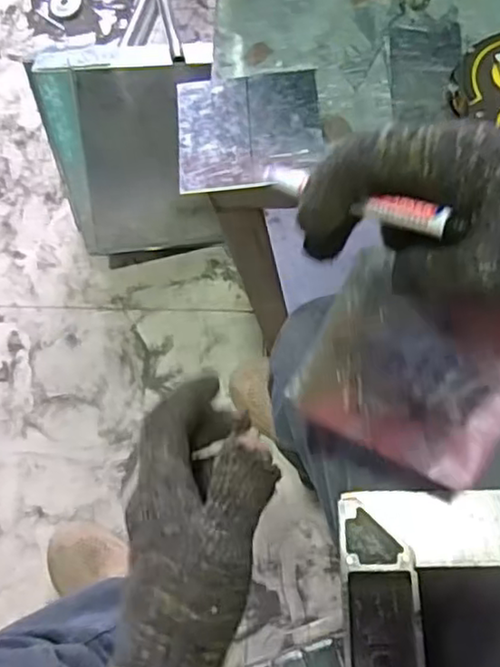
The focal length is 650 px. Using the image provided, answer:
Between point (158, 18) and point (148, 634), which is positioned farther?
point (158, 18)

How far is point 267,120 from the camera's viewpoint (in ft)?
1.62

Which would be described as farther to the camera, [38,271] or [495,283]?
[38,271]

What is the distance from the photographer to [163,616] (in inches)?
12.26

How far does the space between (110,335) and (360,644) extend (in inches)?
28.57

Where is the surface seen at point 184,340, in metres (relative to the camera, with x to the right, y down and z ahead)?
(-0.102, 0.010, 1.029)

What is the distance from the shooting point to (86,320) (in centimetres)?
103.7

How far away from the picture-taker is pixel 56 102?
851 millimetres

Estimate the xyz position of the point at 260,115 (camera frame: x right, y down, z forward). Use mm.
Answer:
(8, -168, 495)

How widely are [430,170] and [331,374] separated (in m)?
0.12

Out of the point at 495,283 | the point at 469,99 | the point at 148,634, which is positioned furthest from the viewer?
the point at 469,99

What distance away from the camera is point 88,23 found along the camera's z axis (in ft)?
3.96

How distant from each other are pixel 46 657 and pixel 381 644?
26.1cm

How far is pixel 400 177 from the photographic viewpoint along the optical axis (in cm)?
27.0

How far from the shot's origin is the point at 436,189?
0.27m

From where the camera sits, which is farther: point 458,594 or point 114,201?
point 114,201

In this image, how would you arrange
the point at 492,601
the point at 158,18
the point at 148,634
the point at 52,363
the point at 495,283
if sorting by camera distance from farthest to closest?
the point at 52,363 > the point at 158,18 > the point at 492,601 > the point at 148,634 > the point at 495,283

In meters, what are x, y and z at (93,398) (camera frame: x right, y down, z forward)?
(-0.240, 0.099, 1.022)

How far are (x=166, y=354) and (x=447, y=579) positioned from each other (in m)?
0.69

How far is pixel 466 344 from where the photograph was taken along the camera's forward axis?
12.73 inches

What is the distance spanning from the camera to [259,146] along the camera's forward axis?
0.49m

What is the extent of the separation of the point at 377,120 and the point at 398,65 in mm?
51

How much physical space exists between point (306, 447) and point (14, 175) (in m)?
0.88
